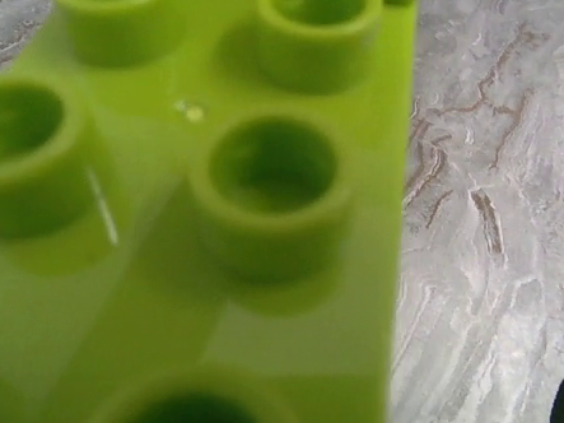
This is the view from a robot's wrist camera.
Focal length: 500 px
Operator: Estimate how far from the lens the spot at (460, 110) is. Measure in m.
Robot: 0.186 m
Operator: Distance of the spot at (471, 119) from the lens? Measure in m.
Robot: 0.183 m
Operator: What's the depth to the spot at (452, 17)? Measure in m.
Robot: 0.219 m
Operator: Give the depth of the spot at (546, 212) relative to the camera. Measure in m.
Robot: 0.159 m
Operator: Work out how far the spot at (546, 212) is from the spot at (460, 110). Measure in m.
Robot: 0.051 m
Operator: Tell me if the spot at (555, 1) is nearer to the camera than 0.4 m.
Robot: yes
